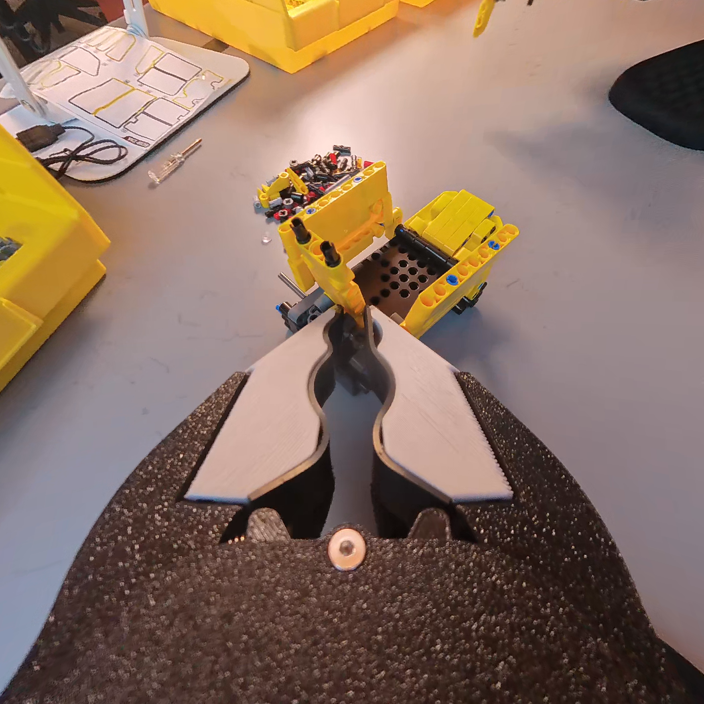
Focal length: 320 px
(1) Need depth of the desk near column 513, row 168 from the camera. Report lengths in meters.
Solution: about 0.272 meters
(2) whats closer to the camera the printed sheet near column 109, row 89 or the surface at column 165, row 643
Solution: the surface at column 165, row 643
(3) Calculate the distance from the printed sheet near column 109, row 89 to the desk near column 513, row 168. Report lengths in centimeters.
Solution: about 38.4 centimeters
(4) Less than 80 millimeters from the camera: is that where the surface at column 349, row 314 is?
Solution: no
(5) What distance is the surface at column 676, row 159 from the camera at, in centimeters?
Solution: about 27.1 centimeters
